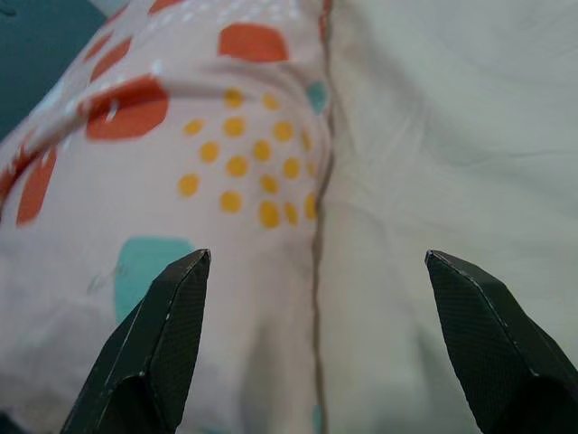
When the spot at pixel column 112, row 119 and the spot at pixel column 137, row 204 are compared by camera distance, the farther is the spot at pixel column 112, row 119.
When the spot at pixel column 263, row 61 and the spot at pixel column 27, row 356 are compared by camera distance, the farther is the spot at pixel column 263, row 61.
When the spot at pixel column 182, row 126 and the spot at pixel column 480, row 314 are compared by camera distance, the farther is the spot at pixel column 182, row 126.
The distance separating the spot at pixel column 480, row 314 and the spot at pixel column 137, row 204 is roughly 16.6 cm.
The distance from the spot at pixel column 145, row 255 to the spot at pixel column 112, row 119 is 10.0 cm.
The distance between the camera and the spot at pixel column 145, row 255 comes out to 17.9 cm.
